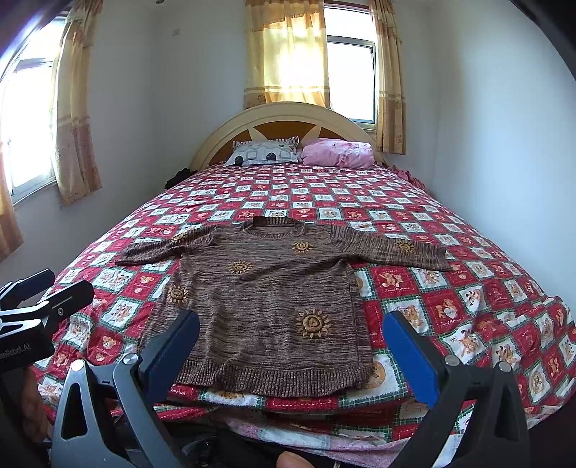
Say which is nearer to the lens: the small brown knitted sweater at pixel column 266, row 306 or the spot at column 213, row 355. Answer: The spot at column 213, row 355.
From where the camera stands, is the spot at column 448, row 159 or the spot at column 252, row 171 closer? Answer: The spot at column 252, row 171.
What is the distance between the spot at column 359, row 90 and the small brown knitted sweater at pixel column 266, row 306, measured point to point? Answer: Around 2.25m.
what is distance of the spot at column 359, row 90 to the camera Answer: Around 1.71m.
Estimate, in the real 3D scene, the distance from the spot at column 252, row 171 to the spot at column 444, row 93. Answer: Around 2.14m.
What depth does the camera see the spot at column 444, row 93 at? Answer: Around 1.43m.
